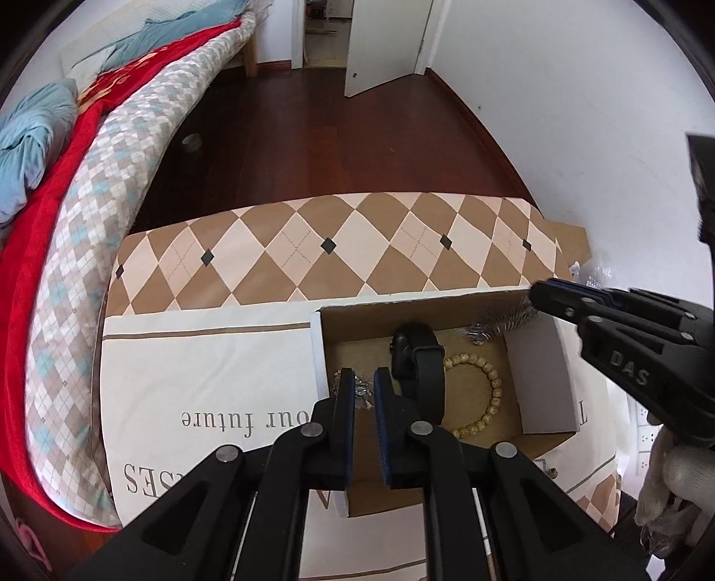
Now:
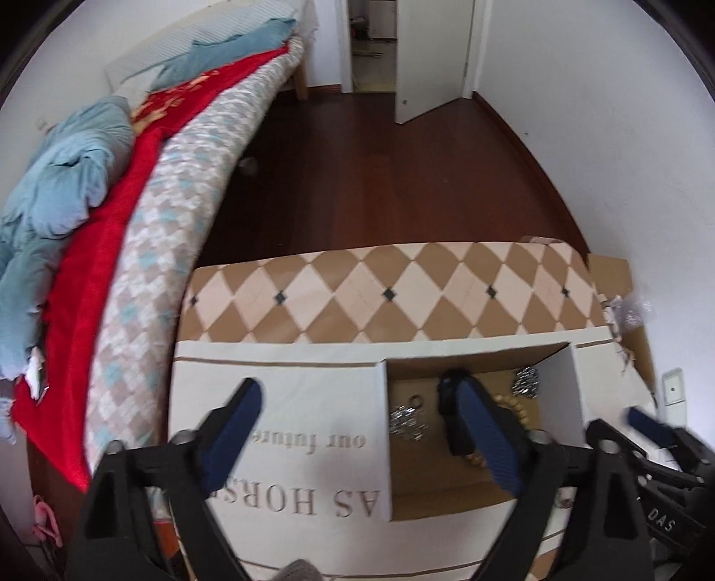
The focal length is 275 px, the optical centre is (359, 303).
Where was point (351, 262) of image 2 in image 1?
[285, 213]
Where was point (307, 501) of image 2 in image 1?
hidden
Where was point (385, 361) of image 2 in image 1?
[319, 311]
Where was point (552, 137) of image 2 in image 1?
[507, 110]
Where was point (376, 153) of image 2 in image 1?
[322, 126]
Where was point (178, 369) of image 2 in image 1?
[104, 350]
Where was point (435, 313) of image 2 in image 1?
[381, 265]
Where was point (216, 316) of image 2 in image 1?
[141, 285]
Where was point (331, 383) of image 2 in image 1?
[264, 350]
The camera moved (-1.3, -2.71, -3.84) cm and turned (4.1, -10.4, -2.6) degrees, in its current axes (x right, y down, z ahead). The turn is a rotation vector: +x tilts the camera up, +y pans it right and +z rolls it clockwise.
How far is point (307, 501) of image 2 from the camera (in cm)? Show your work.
Same point in image 1: hidden, so can't triangulate
Depth by eye ≈ 20.6 cm
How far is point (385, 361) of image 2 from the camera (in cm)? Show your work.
Same point in image 1: (319, 311)
Lens distortion: small
Corrected for the turn = (319, 311) rotated by (-4.1, 10.4, 2.6) degrees = (368, 330)
Parallax in y = 330 - 361 = -31 px
Pixels from centre = 330 - 303 = 27 px
Depth = (focal length · move down - pixels from centre · move ahead) / parallax = (275 · (-2.71) - 27 · (-3.84)) / (-31) = (-745.25 - (-103.68)) / (-31) = -641.57 / (-31) = 20.7 cm
